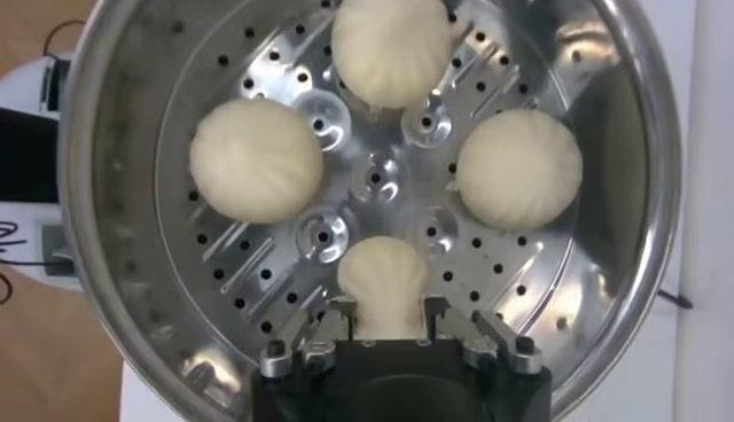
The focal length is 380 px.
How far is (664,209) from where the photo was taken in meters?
0.184

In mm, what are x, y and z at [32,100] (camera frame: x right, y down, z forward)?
(-761, -265, 843)

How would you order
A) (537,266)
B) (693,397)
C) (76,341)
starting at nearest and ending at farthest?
(537,266), (693,397), (76,341)

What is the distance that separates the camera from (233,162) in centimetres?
20.3

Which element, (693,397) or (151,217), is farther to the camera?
(693,397)

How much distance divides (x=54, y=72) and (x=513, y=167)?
3.535 ft

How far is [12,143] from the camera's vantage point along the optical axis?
62.3cm

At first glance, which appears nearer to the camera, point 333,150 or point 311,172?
point 311,172

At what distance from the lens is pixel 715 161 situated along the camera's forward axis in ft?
1.306

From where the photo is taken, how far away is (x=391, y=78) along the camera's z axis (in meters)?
0.195

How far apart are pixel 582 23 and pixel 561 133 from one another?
0.210 feet

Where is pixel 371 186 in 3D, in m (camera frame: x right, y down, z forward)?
(0.001, -0.020, 0.242)

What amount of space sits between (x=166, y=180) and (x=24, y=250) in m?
0.879

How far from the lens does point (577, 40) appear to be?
21.6 centimetres

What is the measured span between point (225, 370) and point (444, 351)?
0.129 m

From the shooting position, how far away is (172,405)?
170mm

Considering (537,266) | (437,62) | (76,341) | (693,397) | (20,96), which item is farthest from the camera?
(76,341)

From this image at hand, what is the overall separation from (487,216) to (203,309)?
0.593ft

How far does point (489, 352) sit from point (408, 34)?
0.507ft

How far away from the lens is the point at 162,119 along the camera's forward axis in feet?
0.755

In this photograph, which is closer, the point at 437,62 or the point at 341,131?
the point at 437,62

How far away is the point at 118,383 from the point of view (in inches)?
42.56

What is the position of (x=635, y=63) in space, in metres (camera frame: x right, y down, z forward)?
(0.139, -0.081, 0.196)
